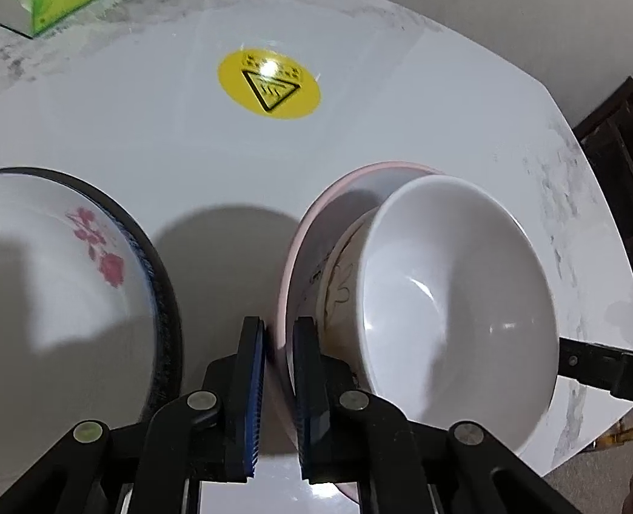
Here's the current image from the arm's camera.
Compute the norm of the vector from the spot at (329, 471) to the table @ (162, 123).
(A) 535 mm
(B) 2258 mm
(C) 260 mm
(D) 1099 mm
C
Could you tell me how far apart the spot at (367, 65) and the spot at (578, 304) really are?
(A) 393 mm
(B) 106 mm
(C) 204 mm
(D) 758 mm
A
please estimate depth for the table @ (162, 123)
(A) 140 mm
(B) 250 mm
B
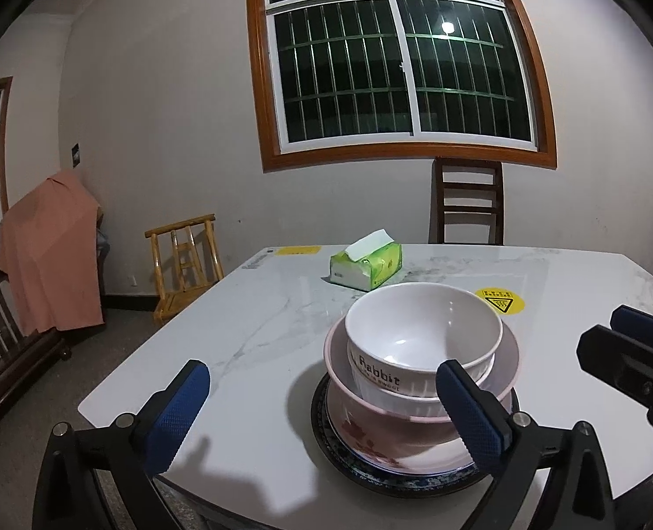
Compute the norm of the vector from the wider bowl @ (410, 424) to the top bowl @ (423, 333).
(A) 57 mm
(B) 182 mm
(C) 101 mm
C
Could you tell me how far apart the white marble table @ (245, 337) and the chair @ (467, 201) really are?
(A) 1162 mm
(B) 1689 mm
A
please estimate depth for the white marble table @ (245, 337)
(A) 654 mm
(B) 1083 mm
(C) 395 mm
C
